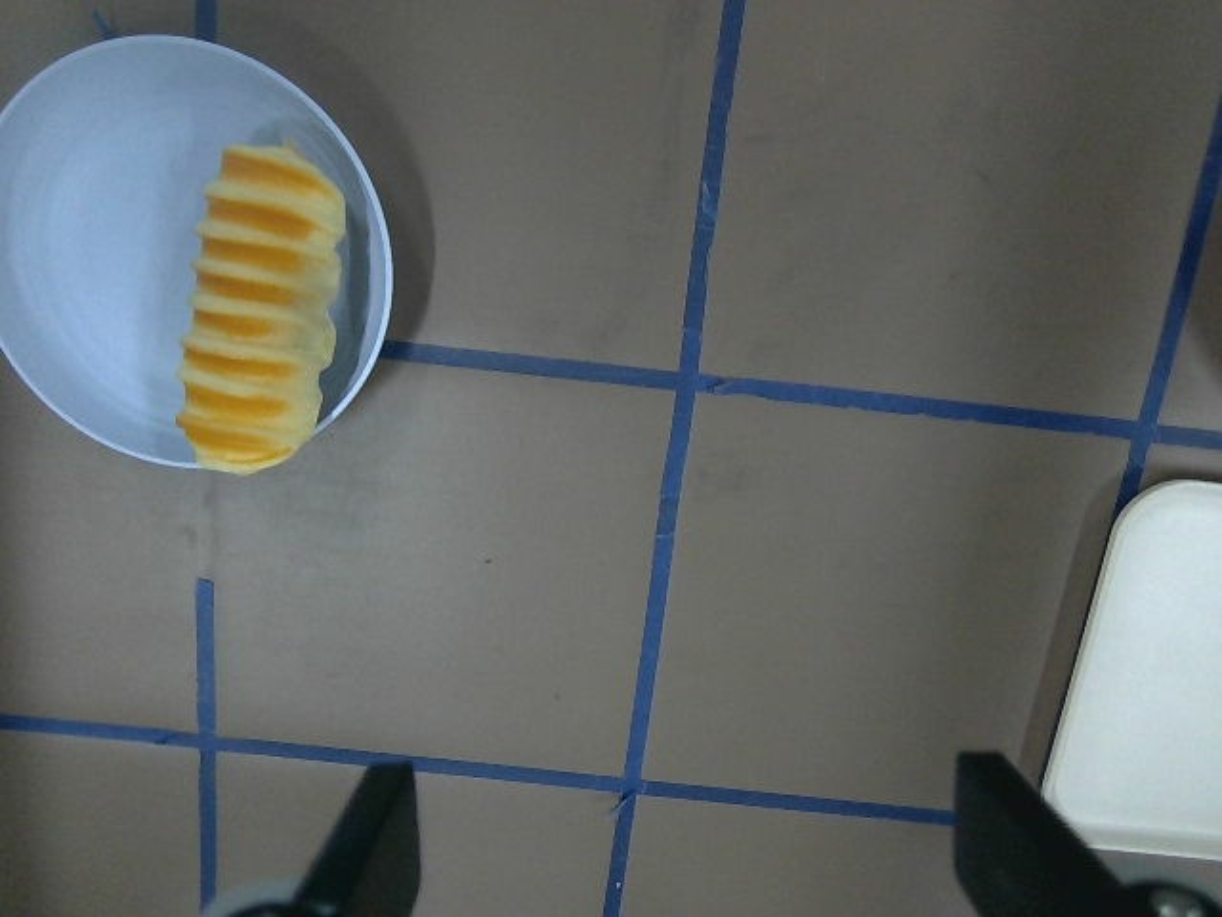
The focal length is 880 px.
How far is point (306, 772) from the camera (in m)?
0.516
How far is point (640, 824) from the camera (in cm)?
52.2
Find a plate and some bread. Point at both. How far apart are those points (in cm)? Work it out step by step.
Plate: at (117, 134), depth ≈ 41.8 cm
Bread: at (260, 339), depth ≈ 39.7 cm
Gap in the image plane ≈ 12.7 cm
Depth gap = 41.8 - 39.7 = 2.1 cm
Distance = √(gap in the image plane² + depth gap²) = √(12.7² + 2.1²) = 12.9 cm
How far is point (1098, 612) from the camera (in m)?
0.475
